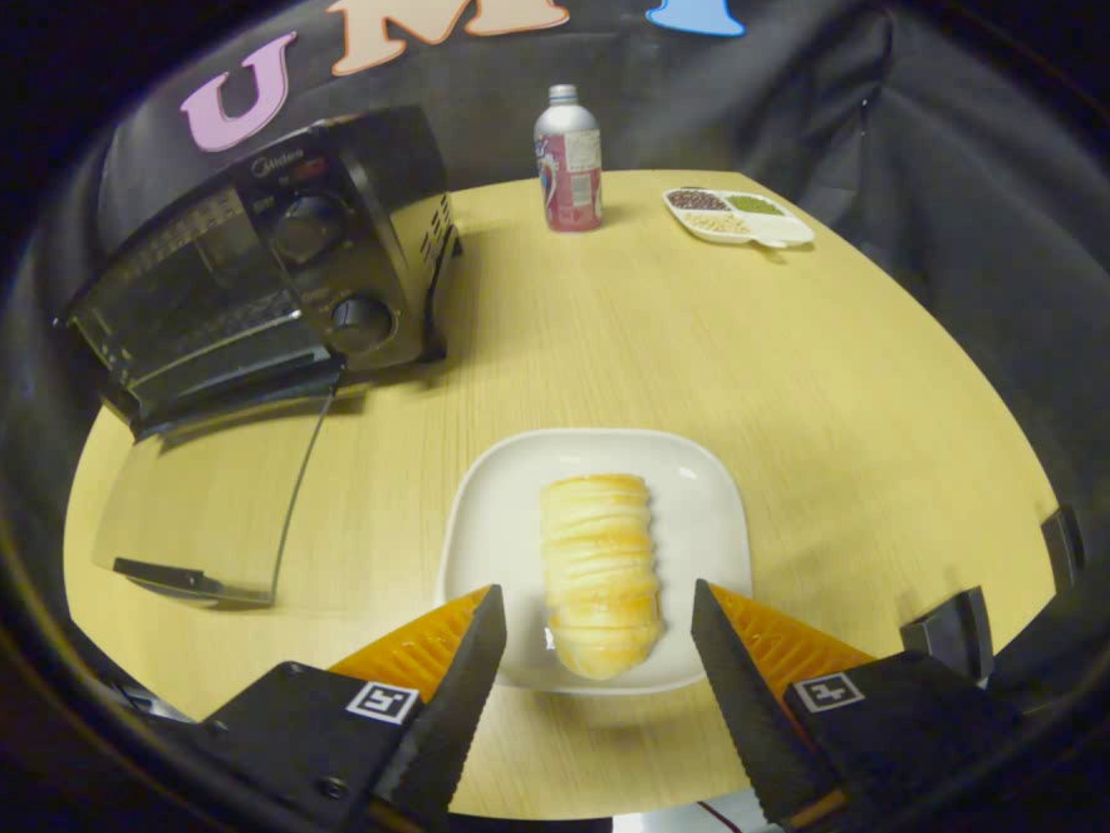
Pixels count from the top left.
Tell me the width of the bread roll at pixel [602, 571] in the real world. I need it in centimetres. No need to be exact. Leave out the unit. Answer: 5
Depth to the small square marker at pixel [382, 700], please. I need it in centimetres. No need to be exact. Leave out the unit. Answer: 6
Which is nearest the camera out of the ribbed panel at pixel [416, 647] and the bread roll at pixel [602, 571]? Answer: ribbed panel
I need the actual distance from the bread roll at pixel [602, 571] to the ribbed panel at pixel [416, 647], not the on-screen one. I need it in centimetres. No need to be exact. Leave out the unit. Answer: 9
